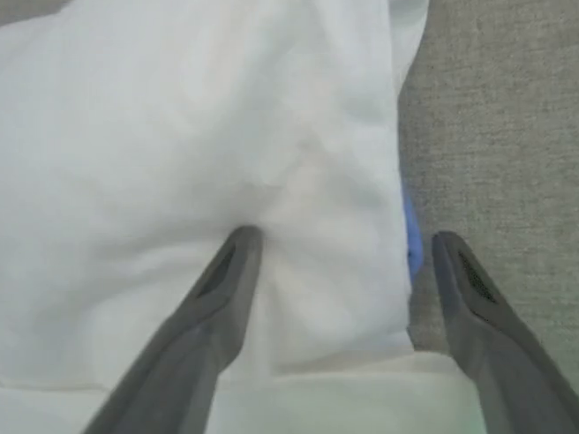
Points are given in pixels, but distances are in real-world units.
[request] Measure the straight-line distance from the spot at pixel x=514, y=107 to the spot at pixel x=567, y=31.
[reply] about 2.3 cm
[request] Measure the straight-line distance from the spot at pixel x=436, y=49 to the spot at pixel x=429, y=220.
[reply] about 4.8 cm
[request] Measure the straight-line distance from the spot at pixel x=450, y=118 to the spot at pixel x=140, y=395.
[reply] about 9.4 cm
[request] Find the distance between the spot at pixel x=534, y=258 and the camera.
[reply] about 9.8 cm
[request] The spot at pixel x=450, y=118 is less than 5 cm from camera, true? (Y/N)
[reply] N
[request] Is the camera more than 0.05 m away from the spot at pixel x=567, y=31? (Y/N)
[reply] Y
